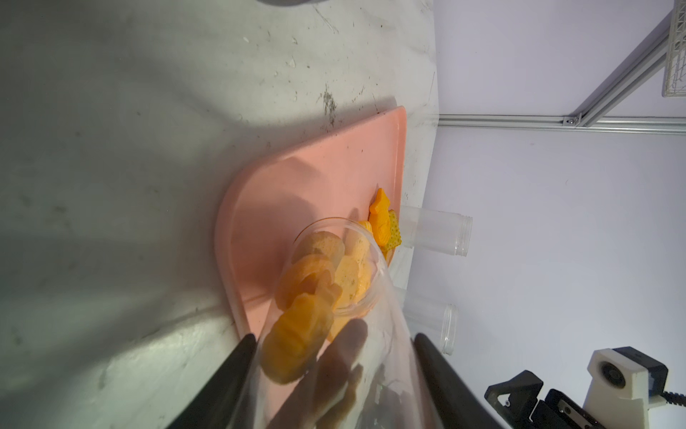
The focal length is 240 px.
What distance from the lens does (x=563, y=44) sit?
484mm

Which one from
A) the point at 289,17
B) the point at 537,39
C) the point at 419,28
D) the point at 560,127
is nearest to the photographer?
the point at 289,17

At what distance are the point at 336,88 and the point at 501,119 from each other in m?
0.823

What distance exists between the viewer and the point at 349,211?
230mm

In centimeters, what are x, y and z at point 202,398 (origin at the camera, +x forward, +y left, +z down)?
(6.4, 3.6, 4.7)

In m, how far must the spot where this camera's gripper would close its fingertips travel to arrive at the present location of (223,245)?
0.060

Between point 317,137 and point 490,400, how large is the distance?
345 mm

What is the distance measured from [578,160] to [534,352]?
542mm

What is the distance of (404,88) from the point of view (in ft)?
1.154

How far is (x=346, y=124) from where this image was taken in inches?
7.94

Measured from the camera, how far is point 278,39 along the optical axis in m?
0.120

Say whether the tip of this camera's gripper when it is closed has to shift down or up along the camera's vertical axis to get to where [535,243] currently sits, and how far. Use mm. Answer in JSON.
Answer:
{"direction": "down", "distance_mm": 40}

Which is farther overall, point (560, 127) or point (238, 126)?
point (560, 127)

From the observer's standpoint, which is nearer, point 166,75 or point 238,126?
point 166,75

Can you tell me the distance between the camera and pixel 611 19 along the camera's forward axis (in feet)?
1.375

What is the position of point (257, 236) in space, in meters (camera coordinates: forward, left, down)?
(0.125, 0.041, 0.012)

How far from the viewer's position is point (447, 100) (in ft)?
2.471

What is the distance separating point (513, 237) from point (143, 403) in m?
0.907

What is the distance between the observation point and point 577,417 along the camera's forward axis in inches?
10.49

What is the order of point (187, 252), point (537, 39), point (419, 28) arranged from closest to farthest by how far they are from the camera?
point (187, 252)
point (419, 28)
point (537, 39)

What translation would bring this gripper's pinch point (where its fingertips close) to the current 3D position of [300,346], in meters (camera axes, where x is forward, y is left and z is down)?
(-0.024, 0.011, -0.013)

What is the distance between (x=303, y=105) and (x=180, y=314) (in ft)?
0.388

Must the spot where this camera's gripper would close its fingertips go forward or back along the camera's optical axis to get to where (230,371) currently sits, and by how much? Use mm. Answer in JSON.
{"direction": "back", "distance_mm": 22}

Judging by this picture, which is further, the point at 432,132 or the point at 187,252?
the point at 432,132

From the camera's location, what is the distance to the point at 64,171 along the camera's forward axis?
0.204ft

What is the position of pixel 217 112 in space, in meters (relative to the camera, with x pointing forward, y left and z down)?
(0.097, 0.049, -0.037)
